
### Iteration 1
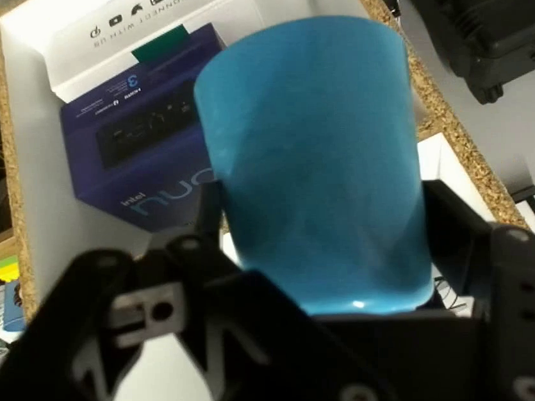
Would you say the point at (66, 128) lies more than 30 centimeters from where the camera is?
Yes.
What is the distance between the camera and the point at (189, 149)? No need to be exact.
41 centimeters.

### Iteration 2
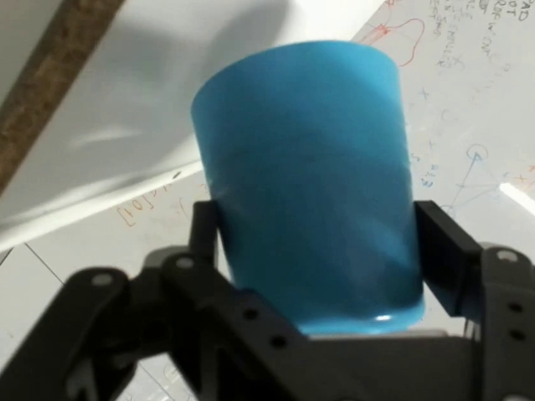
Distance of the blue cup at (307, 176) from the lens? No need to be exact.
14 centimeters.
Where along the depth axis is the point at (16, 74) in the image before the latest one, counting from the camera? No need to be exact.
43 centimeters.
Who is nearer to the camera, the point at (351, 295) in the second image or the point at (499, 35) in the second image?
The point at (351, 295) in the second image.
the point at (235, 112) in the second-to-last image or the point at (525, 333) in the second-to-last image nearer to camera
The point at (525, 333) in the second-to-last image.
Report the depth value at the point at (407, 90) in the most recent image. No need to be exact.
111 centimeters.
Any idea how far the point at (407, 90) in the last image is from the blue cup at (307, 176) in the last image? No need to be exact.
106 centimeters.
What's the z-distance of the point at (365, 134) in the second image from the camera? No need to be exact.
14 centimeters.
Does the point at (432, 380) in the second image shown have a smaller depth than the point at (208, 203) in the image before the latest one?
Yes.
